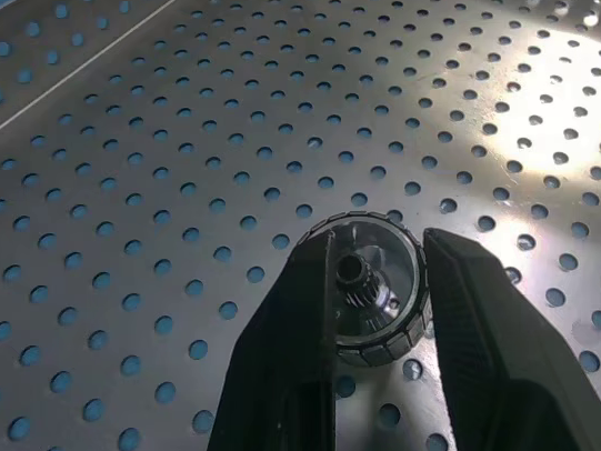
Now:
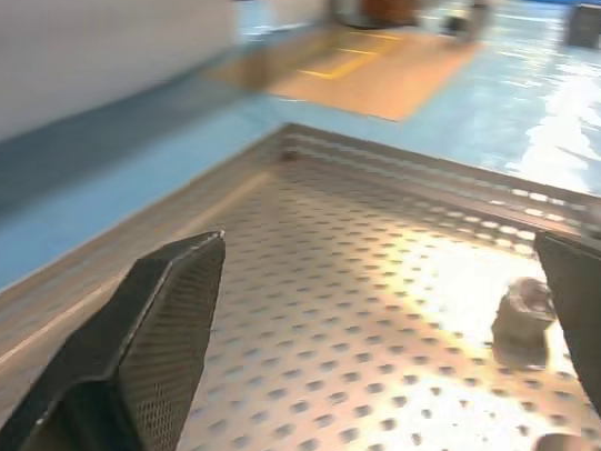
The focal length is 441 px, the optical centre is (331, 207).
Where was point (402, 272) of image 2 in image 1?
[493, 90]
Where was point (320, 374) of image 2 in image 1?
hidden
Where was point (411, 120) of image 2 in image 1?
out of view
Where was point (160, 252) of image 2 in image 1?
on the gripper
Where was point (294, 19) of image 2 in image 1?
out of view
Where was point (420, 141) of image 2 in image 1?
out of view
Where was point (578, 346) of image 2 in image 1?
on the gripper
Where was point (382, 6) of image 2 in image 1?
out of view
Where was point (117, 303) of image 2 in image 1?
on the gripper
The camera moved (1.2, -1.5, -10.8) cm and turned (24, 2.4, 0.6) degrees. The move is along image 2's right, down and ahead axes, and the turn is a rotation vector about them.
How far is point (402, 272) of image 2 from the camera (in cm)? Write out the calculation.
Match in image 1: (493, 90)
Lens distortion: small
Without the rotation = (493, 90) rotated by (-24, -2.4, -0.6) degrees = (469, 277)
Shift in x = 469 − 402 = 67 px
Pixels from centre = 469 − 331 = 138 px
Depth = (focal length × move right − pixels from centre × move ahead) / shift = (441 × 1.2 − 138 × (-10.8)) / 67 = (529.2 − (-1490.4)) / 67 = 2019.6 / 67 = 30.1 cm
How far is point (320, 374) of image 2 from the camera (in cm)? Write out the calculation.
Match in image 1: hidden, so can't triangulate
Estimated depth ≈ 23.8 cm
